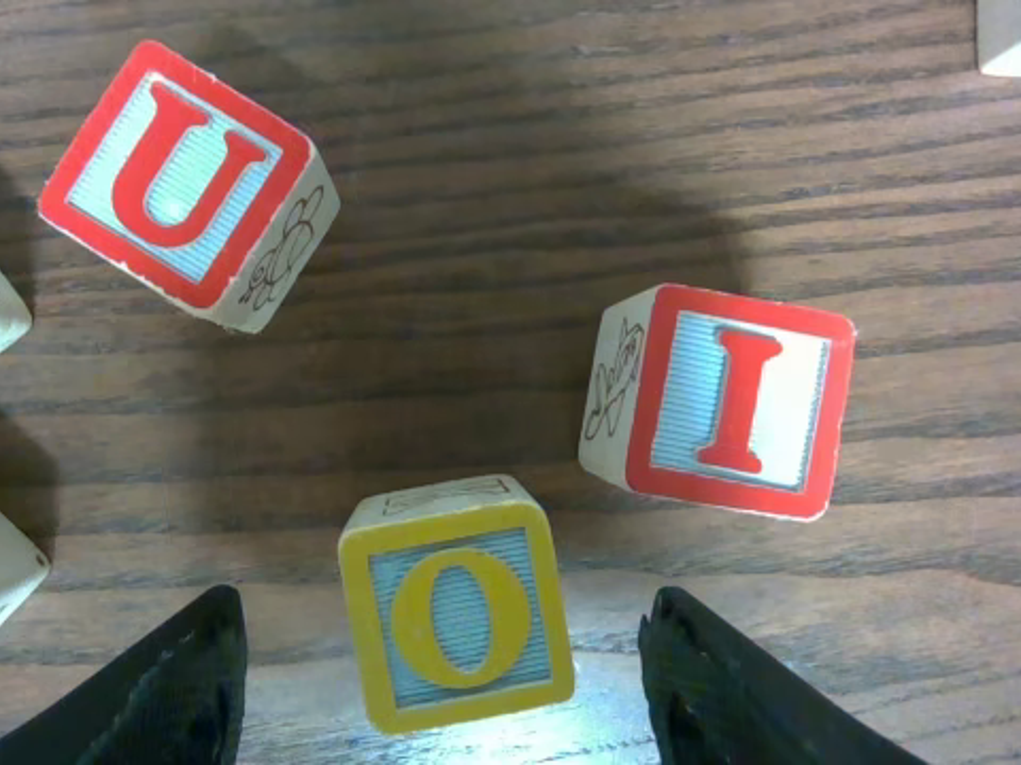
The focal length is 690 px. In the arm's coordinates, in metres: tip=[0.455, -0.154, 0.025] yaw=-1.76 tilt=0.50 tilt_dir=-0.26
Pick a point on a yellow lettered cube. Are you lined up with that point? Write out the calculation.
Yellow lettered cube: pixel (445, 542)
Going straight down, the gripper lands at: (432, 626)
Gap right in the picture ≈ 0.001 m
Gap up in the picture ≈ 0.011 m
Picture right, in the arm's axes = (cos(yaw), sin(yaw)) = (cos(-1.76), sin(-1.76)) = (-0.188, -0.982)
Picture up, in the arm's axes = (-sin(yaw), cos(yaw)) = (0.982, -0.188)
Move = gap right × picture right + gap up × picture up = 0.001 × (-0.188, -0.982) + 0.011 × (0.982, -0.188) = (0.011, -0.003) m
New position = tip + move = (0.455, -0.154) + (0.011, -0.003) = (0.466, -0.157) m
Distance to move = √(0.011² + (-0.003)²) = 0.011 m
Lined up (within 0.02 m)? 0.011 < 0.02, so yes
